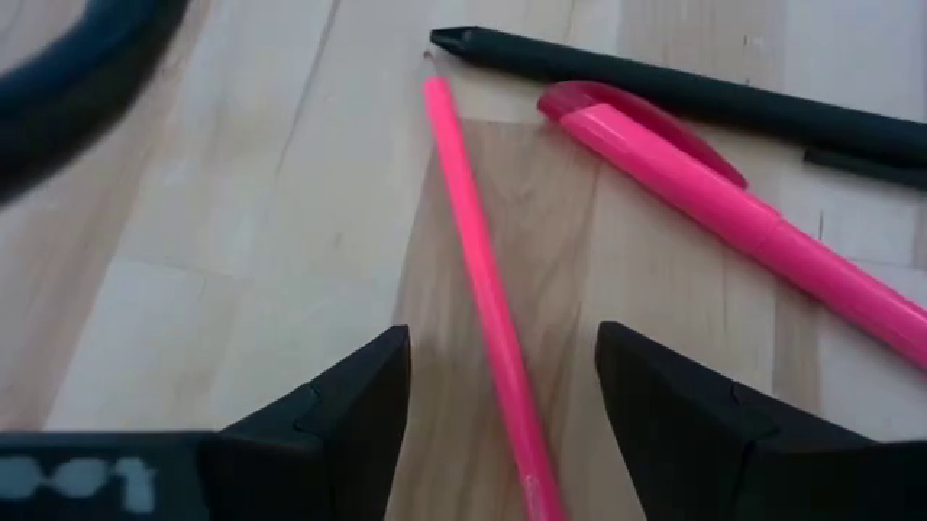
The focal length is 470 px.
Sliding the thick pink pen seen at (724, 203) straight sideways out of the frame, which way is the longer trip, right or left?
Left.

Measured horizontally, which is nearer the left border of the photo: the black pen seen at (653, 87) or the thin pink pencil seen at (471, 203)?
The thin pink pencil.

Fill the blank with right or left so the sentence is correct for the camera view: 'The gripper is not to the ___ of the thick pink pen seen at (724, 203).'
Right.

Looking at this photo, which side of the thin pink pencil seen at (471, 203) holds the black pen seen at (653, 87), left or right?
Right.

